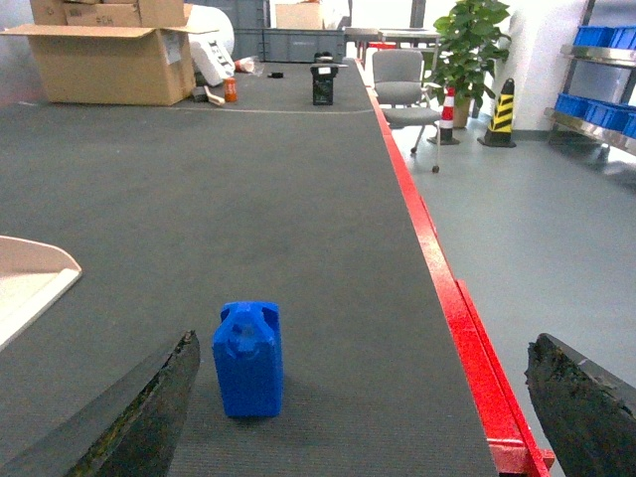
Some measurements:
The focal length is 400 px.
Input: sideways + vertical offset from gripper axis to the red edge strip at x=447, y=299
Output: 5.2 in right, 8.7 in down
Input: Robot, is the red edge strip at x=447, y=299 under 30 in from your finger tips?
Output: yes
